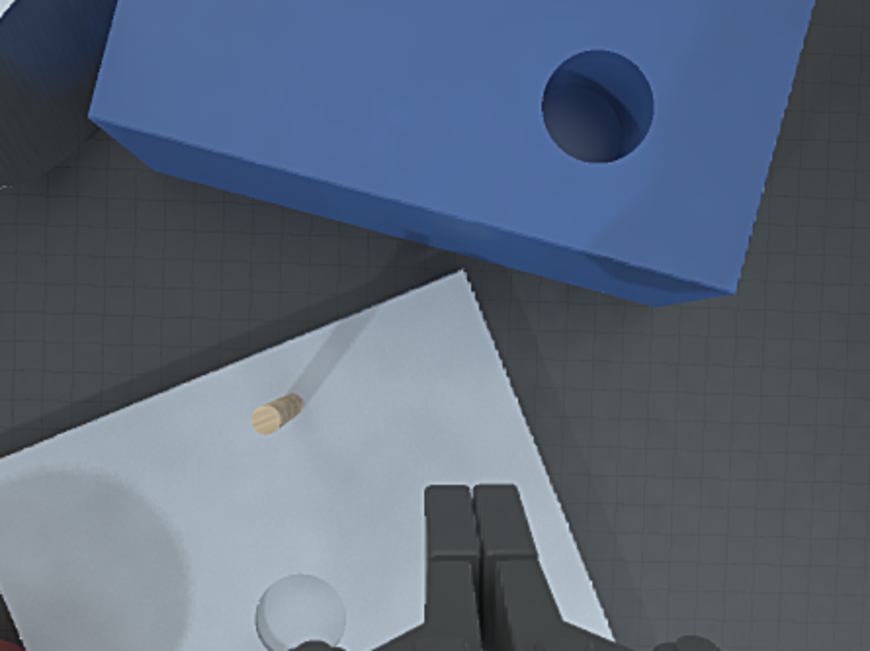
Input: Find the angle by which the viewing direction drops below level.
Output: 86 degrees
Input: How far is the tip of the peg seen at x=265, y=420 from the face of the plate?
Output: 5.2 cm
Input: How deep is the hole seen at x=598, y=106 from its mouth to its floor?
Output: 2.6 cm
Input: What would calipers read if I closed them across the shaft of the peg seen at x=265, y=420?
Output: 0.6 cm
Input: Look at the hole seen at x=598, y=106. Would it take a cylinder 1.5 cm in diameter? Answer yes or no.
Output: Yes
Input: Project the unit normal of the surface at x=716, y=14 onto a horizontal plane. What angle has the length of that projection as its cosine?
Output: 90 degrees
